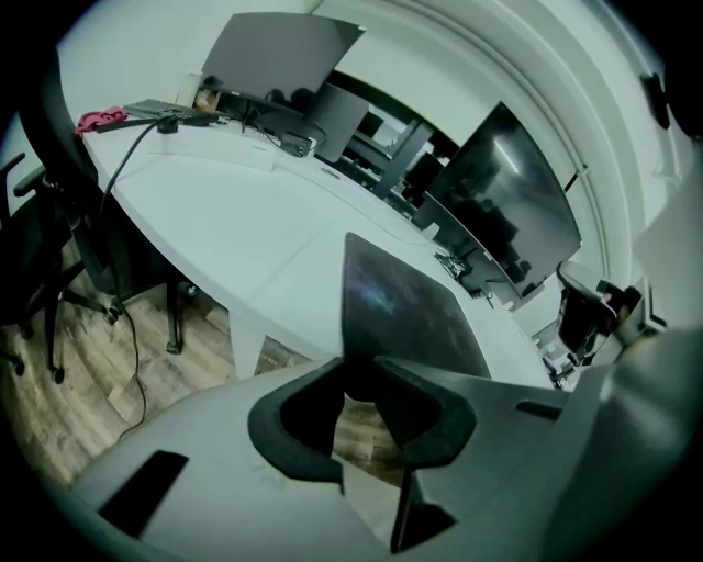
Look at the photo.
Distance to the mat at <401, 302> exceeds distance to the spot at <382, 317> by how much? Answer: approx. 0.034 meters
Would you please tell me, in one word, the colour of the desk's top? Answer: White
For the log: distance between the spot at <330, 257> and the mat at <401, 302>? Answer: approx. 0.095 meters
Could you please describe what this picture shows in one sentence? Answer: A wide-angle view from a gripper shows an office with a long white desk holding monitors, a dark mat and various items, with black wheeled chairs on a wood-look floor to the left.
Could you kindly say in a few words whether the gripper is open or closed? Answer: It looks nearly closed.
